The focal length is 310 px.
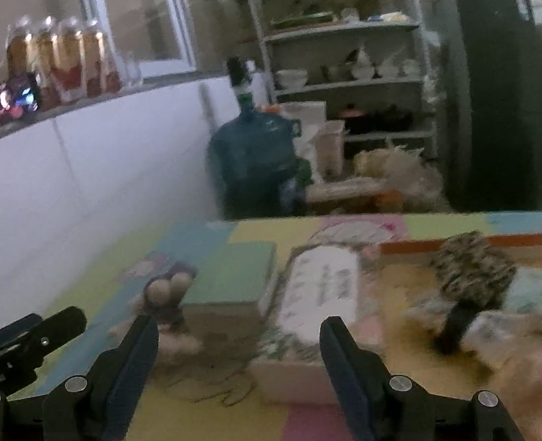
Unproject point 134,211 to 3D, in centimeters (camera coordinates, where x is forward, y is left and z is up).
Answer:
(62.6, 29.0, 2.2)

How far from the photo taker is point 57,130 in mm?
429

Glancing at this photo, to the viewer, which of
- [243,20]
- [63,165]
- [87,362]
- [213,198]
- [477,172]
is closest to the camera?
[87,362]

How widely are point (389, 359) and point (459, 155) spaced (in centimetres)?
195.6

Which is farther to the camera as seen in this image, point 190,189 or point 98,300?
point 190,189

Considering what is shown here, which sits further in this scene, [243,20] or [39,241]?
[243,20]

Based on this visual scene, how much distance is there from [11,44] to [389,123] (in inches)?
76.21

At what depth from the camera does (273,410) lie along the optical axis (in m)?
0.200

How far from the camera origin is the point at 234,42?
1.708 meters

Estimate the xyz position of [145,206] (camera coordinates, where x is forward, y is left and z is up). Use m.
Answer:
(0.668, 0.280, 0.033)

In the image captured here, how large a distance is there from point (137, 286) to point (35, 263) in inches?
7.05

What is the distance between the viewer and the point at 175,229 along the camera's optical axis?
1.751 feet

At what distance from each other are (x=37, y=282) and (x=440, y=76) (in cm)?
233.5

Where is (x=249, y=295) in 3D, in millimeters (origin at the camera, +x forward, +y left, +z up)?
(228, 15, -55)

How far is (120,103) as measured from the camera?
59.3cm

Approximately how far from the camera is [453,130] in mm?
1770

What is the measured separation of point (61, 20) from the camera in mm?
501

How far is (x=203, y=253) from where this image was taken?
1.432 ft

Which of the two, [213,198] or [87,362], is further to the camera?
[213,198]

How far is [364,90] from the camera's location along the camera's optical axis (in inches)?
75.67

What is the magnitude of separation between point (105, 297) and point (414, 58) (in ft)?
6.903

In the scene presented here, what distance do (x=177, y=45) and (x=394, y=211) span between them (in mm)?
989

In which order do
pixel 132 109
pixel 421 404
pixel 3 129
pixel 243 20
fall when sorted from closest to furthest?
pixel 421 404 → pixel 3 129 → pixel 132 109 → pixel 243 20
